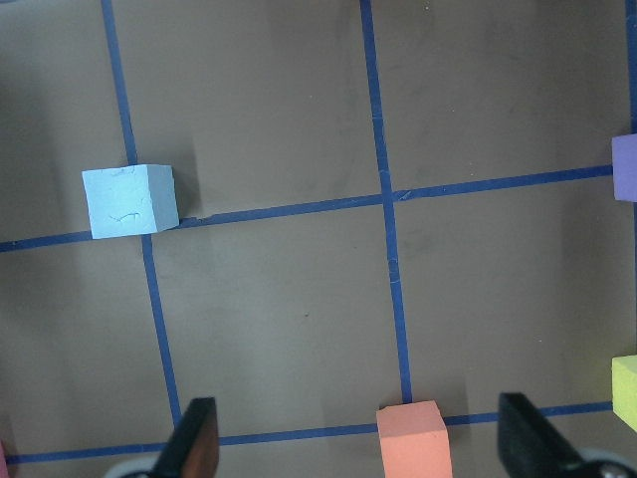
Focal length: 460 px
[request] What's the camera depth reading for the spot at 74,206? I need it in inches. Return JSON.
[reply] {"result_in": 18.4}
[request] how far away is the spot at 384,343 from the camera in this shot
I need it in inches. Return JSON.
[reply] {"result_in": 18.6}
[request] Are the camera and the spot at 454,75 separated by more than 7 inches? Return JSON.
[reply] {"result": true}
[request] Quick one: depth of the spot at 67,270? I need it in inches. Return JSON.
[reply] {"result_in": 18.8}
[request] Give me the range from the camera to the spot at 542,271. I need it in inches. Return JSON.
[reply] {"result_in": 17.9}
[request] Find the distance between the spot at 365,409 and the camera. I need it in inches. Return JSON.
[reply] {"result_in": 19.1}
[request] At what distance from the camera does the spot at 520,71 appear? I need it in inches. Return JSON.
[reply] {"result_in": 16.9}
